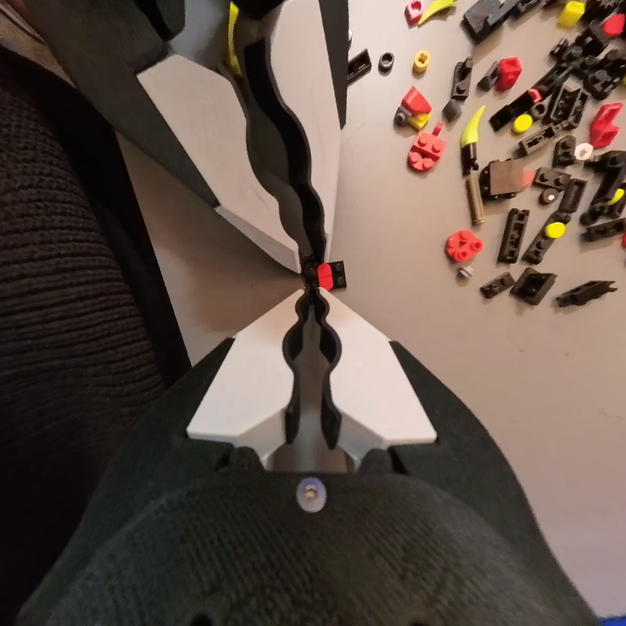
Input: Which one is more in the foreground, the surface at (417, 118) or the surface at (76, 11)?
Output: The surface at (76, 11) is closer to the camera.
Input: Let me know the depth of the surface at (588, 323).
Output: I'd estimate 15.1 centimeters.
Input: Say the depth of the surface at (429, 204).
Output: 15.0 centimeters, roughly.
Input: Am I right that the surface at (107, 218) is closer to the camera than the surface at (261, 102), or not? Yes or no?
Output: no
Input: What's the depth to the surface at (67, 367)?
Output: It's 12.3 centimeters away.
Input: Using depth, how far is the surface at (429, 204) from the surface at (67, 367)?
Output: Close to 20.3 centimeters.
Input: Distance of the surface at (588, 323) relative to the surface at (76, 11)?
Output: 24.3 centimeters
